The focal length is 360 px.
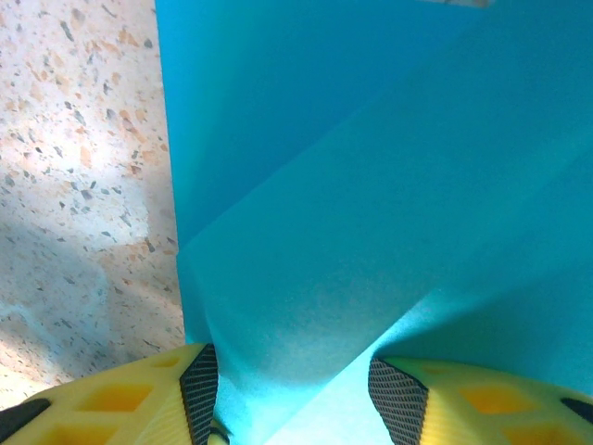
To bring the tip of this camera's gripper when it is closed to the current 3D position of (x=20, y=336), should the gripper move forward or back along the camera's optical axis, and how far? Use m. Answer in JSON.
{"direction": "forward", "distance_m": 0.062}

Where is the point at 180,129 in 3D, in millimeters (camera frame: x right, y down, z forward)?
(-24, -19, 73)

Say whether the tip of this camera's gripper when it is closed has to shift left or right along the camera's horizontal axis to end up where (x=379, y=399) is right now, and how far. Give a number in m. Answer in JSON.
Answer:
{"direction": "right", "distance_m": 0.018}

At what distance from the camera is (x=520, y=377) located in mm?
69

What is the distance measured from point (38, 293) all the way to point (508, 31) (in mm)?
156

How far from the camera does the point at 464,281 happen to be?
68 mm

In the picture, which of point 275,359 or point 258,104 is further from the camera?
point 275,359

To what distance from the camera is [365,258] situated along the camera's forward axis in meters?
0.072

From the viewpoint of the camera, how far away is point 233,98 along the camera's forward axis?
0.065m

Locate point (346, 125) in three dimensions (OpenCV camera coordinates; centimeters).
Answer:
(0.8, -1.7, 6.1)

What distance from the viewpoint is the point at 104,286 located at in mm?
113

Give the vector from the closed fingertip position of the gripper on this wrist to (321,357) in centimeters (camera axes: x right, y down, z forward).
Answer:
(0.5, -0.2, -0.4)

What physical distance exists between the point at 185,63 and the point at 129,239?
0.171 feet

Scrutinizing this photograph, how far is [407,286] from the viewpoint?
7.2 centimetres

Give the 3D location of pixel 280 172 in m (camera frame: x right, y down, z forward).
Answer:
(-0.003, -0.010, 0.070)

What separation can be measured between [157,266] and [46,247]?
43 millimetres

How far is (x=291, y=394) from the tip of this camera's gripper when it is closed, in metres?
0.013

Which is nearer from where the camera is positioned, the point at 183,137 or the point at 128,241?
the point at 183,137

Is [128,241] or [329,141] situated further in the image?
[128,241]

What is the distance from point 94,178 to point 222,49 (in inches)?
1.99

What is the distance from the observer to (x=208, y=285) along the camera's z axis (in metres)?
0.091

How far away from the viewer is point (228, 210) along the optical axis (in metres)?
0.078

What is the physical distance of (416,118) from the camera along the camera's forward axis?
0.057 m

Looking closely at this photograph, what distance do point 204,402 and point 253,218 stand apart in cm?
4.5

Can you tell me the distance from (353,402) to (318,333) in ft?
0.083
